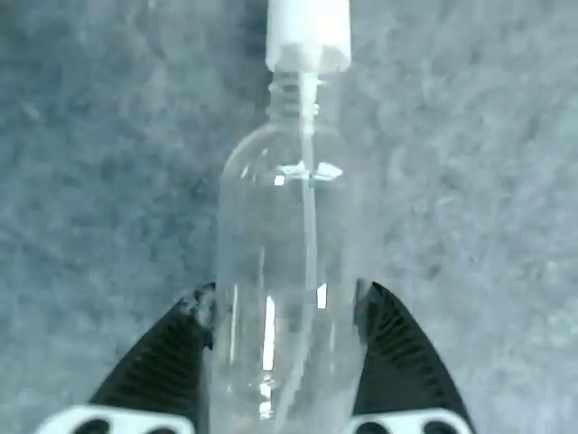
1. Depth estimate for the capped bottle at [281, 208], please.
11.9 cm
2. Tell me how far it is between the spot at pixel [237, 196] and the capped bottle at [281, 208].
1.3 cm
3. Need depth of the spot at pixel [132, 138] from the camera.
11.9 cm
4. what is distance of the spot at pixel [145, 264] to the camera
12.3 cm
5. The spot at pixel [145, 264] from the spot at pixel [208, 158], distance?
3.7 cm
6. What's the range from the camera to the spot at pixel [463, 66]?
13.1 cm
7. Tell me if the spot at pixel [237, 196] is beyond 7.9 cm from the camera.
Yes
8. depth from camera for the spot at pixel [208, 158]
12.2 cm
